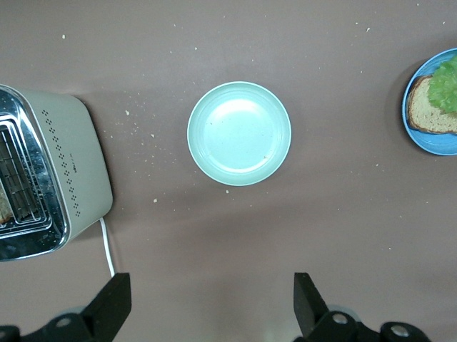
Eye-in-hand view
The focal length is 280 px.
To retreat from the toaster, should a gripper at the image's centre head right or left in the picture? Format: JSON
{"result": "right"}
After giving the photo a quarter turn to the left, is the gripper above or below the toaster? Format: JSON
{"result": "above"}
